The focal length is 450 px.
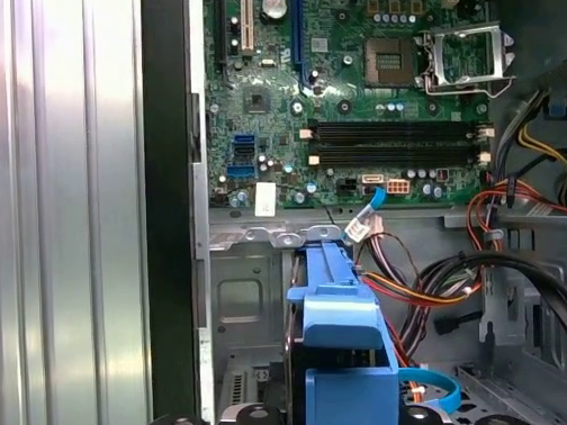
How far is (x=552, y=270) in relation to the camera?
0.292m

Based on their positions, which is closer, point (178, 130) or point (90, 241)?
point (178, 130)

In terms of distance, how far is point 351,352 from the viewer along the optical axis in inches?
4.21

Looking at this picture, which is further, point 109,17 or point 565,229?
point 109,17

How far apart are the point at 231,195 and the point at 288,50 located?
0.414 feet

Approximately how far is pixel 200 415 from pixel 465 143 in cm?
29.2

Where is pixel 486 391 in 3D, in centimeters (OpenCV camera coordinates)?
(15.2, 13.5, 32.6)

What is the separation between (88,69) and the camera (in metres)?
0.367

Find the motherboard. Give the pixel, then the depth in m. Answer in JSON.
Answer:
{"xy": [368, 82], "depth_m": 0.361}

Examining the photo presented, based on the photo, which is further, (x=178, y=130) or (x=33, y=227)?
(x=33, y=227)

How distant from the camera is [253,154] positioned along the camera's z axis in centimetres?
35.3

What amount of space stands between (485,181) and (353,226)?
133mm

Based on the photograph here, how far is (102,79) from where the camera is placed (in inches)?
14.49

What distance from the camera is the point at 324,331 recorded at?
0.100 meters

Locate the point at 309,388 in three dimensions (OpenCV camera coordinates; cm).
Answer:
(0.6, 4.0, 10.1)

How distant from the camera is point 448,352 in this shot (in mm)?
385

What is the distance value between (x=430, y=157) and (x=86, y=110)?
0.933ft

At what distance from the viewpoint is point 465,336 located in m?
0.386
